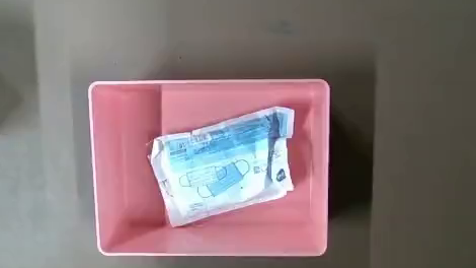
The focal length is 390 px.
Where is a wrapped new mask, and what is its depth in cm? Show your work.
Pixel: (222, 168)
Endpoints: (158, 184), (287, 147)
Span in the image = √((287 - 158)² + (184 - 147)²) = 134 px
Physical span ≈ 21.0 cm
Depth = focal length · physical span / span in the image = 390 · 21.0 / 134 = 61.1 cm
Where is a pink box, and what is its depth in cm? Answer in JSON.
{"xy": [119, 230], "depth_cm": 60.4}
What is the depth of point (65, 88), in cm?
62.4
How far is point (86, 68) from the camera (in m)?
0.62
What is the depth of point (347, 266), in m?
0.65
